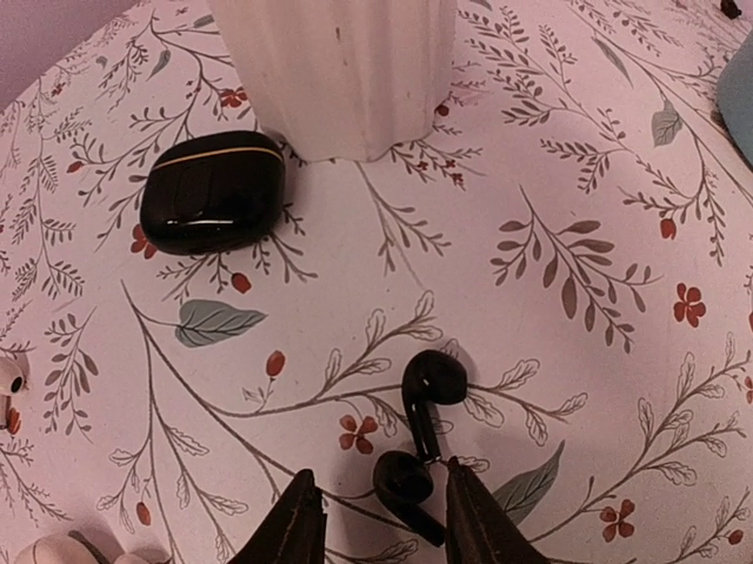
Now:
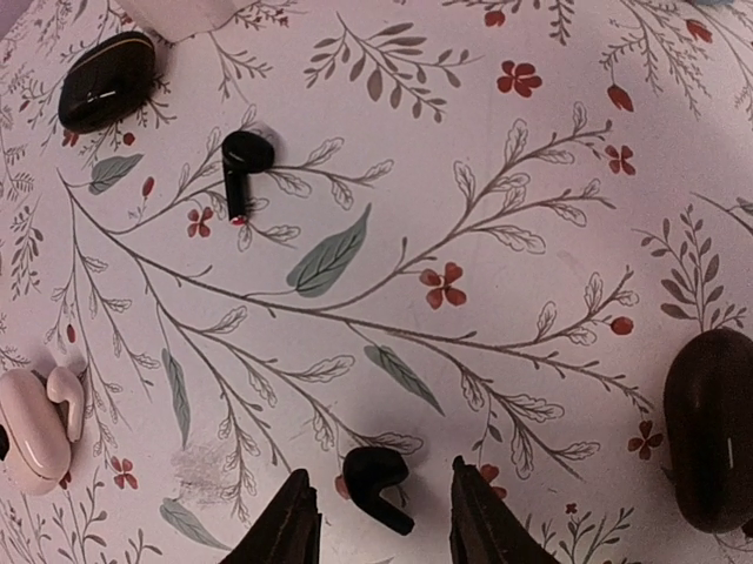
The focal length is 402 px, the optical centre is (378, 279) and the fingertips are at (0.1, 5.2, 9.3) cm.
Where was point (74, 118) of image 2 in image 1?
[169, 235]
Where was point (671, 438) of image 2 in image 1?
out of view
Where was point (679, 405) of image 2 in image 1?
out of view
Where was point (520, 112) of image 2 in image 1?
[690, 344]
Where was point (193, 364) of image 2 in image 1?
out of view
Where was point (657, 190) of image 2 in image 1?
out of view
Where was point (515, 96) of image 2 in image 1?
[687, 326]
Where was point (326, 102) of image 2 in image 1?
[519, 310]
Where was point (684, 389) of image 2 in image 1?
out of view
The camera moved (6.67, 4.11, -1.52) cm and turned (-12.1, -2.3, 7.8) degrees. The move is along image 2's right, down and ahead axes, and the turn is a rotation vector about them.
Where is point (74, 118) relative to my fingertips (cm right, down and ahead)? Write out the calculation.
Same point in image 1: (169, 235)
Lens distortion: too large to triangulate
Estimated depth ~ 13.3 cm
Right of the camera ~ -13.5 cm
Down from the camera ~ -7.2 cm
From the fingertips = (right, down, depth) - fingertips = (-13.5, -7.2, 13.3) - (0.1, 5.2, 9.3) = (-13.6, -12.4, 4.0) cm
Between the fingers? no
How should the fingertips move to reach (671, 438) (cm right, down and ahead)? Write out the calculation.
Same point in image 1: out of view, so can't triangulate
Estimated depth ~ 9.2 cm
Right of the camera ~ 8.8 cm
Down from the camera ~ 4.8 cm
From the fingertips = (right, down, depth) - fingertips = (8.8, 4.8, 9.2) - (0.1, 5.2, 9.3) = (8.7, -0.4, -0.1) cm
Between the fingers? no
